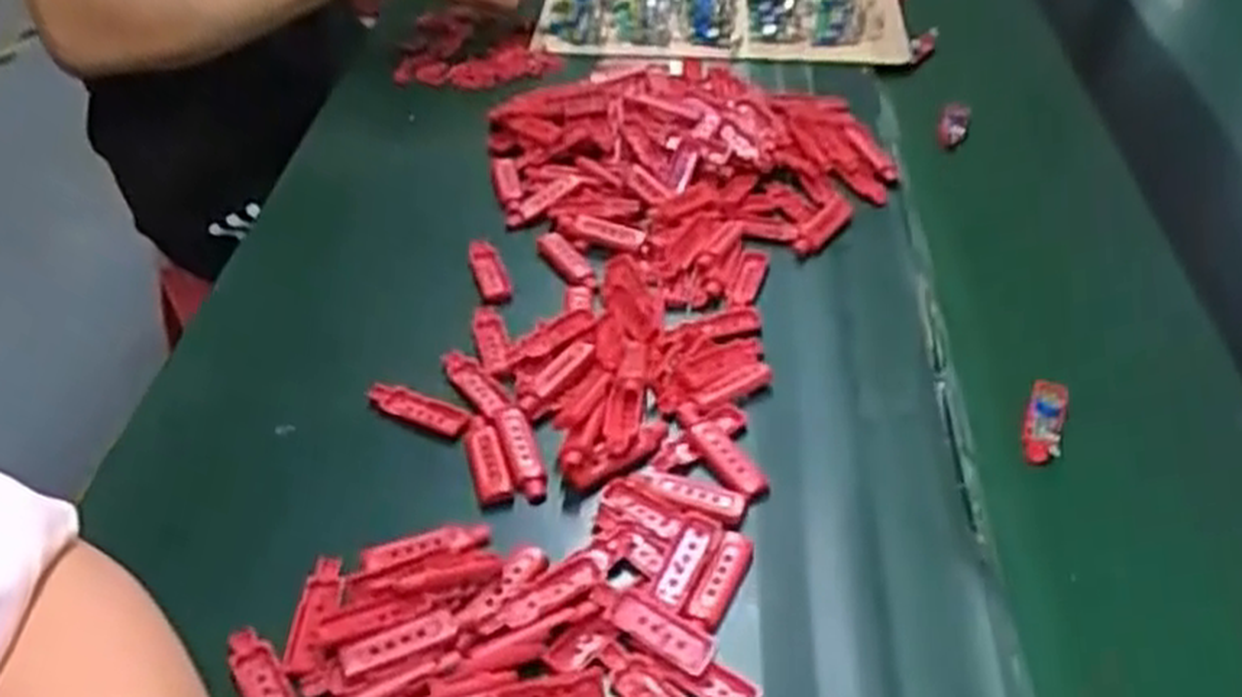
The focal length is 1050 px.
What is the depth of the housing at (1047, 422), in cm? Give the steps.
Endpoints: (1051, 381), (1036, 465)
Physical size: about 4.2 cm
Apparent size = sqrt((1051 - 1036)^2 + (465 - 381)^2) = 85 px
Distance = focal length * physical size / apparent size = 1050 * 4.2 / 85 = 51.9 cm
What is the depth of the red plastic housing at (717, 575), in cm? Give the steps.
Endpoints: (743, 534), (698, 623)
Physical size: about 4.1 cm
Apparent size = sqrt((743 - 698)^2 + (623 - 534)^2) = 100 px
Distance = focal length * physical size / apparent size = 1050 * 4.1 / 100 = 43.0 cm
